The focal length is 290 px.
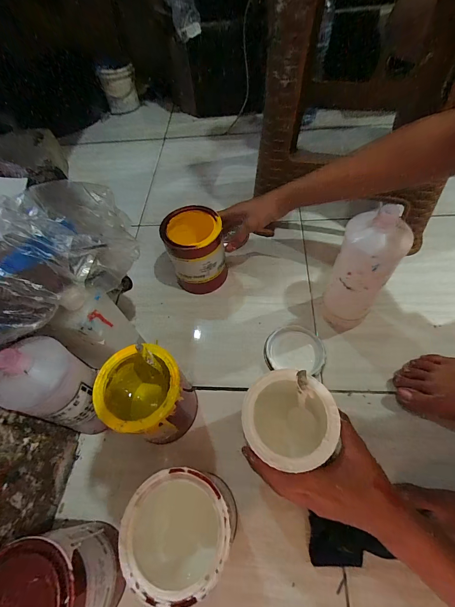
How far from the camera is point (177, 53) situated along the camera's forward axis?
881mm

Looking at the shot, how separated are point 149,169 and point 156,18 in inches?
15.26

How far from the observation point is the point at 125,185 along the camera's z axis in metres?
0.823

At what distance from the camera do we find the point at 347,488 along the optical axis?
0.304m

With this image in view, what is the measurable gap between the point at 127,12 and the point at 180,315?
33.75 inches

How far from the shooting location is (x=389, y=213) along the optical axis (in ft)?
1.130

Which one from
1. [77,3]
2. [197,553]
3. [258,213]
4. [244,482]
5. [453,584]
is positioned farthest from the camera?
[77,3]

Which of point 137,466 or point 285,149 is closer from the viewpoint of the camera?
point 137,466

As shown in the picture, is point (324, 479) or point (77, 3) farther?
point (77, 3)

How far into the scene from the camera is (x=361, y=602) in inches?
13.54

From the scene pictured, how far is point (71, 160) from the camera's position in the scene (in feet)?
2.810

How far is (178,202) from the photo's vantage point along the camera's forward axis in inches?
29.76

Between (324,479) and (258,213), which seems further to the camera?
(258,213)

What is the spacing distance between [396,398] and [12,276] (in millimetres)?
531

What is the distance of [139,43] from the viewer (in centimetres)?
86.9

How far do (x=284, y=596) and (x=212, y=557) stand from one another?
3.95 inches

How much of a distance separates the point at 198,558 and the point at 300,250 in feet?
1.801

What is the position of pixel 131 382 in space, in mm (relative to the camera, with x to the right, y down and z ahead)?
(-151, 124, 454)

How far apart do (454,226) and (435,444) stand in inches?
18.09

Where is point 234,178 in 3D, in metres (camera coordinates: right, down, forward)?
(0.020, -0.342, 0.787)

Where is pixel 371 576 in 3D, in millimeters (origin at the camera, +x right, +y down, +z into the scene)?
(176, 335, 352)

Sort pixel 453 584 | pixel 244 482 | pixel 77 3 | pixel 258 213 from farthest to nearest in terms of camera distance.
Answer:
pixel 77 3, pixel 258 213, pixel 244 482, pixel 453 584

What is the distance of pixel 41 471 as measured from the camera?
0.378m
